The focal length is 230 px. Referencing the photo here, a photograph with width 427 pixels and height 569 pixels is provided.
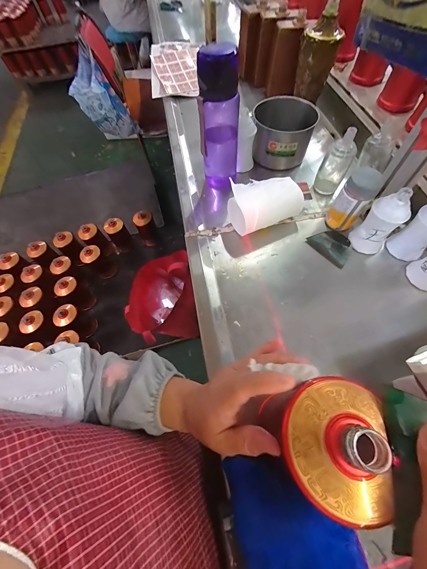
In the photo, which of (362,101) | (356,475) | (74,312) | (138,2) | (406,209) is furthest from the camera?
(138,2)

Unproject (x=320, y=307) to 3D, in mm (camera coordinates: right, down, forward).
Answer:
(236, 52, 518)

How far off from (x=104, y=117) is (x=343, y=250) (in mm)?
1027

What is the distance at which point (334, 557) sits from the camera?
0.228m

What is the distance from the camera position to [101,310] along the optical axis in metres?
1.058

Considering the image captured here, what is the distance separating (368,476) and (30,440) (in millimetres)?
239

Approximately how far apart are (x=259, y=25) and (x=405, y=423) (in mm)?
920

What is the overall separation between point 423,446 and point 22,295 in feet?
3.812

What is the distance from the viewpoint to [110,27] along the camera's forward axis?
174.0 cm

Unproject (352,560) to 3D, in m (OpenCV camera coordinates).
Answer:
(0.136, 0.271, 0.230)

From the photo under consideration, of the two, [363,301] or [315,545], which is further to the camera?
[363,301]

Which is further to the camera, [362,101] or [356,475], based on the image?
[362,101]

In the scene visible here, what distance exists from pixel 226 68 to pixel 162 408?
1.584 ft

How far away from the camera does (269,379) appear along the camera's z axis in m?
0.183

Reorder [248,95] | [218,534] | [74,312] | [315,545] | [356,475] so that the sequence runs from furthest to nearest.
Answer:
1. [74,312]
2. [248,95]
3. [218,534]
4. [315,545]
5. [356,475]

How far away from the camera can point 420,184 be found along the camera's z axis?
1.483 ft

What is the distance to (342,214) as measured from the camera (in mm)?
430

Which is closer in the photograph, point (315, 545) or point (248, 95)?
point (315, 545)

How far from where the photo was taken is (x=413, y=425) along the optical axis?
0.533ft

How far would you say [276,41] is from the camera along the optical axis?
2.002 ft

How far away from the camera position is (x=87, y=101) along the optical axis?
87.3 cm

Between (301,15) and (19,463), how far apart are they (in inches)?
37.01

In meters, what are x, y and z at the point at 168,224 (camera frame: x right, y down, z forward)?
(-0.240, -0.320, 1.250)
